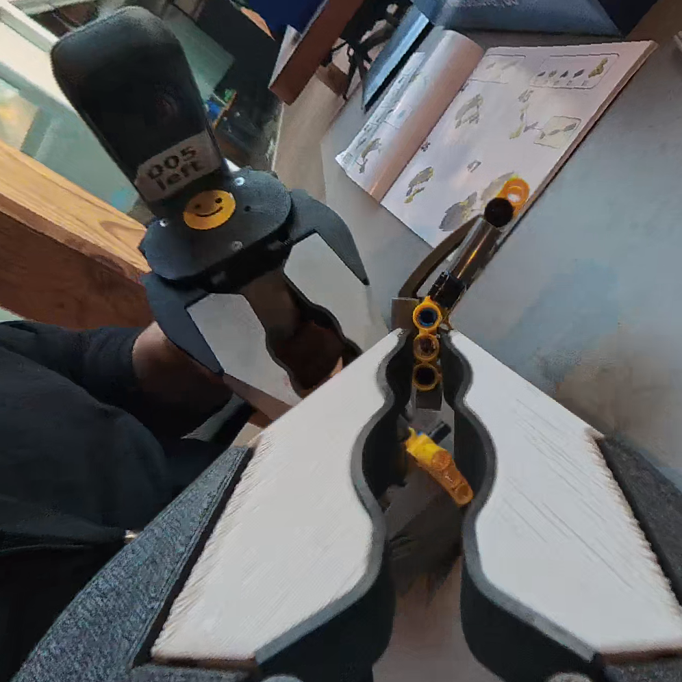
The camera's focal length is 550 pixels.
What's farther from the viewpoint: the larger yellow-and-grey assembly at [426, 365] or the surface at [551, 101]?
the surface at [551, 101]
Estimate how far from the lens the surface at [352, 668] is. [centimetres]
about 7.1 cm
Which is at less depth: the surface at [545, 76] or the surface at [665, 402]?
the surface at [665, 402]
